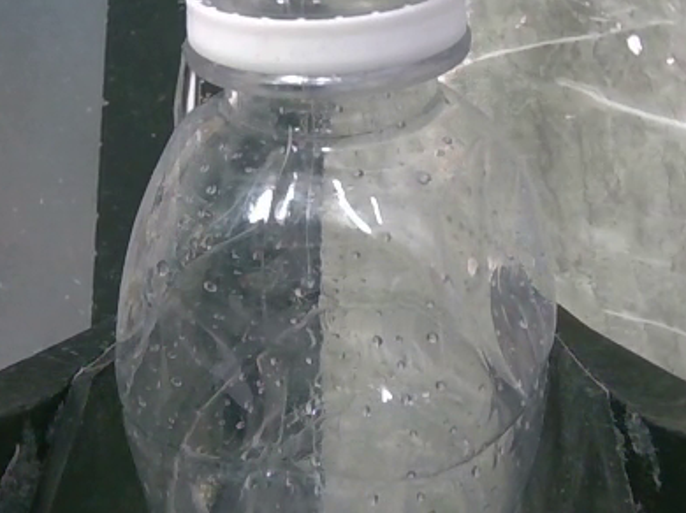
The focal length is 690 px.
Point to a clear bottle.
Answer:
[329, 362]

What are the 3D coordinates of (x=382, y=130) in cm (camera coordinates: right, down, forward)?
(0.4, -1.3, 7.1)

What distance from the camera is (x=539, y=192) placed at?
27.2cm

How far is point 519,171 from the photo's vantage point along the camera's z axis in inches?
10.82

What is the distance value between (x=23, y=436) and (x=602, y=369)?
0.069m

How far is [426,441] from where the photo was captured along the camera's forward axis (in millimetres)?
77

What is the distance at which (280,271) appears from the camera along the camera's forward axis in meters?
0.073

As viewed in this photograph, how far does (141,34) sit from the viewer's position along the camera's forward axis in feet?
1.123

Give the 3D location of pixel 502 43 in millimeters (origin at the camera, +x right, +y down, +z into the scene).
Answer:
(67, -90, 281)

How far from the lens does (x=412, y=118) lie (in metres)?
0.072

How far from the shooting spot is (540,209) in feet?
0.891

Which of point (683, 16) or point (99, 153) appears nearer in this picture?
point (683, 16)

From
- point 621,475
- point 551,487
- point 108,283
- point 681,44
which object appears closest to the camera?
point 621,475

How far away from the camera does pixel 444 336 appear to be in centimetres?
7.6

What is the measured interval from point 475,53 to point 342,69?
0.780 ft

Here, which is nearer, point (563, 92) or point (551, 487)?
point (551, 487)

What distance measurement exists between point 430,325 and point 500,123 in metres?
0.221

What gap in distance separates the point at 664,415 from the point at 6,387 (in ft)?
0.252
